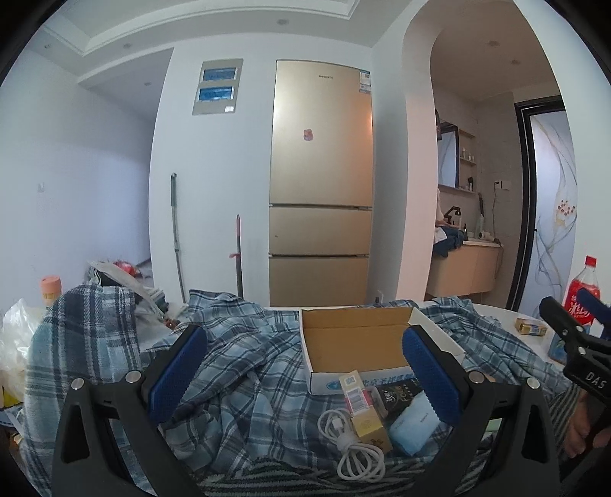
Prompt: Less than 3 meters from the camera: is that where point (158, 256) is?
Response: yep

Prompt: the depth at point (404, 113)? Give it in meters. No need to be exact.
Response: 1.17 meters

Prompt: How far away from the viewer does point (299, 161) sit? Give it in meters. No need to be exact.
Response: 1.07 meters

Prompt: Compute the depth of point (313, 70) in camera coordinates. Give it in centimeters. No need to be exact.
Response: 95 centimeters

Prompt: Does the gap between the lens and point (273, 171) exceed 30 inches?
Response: yep

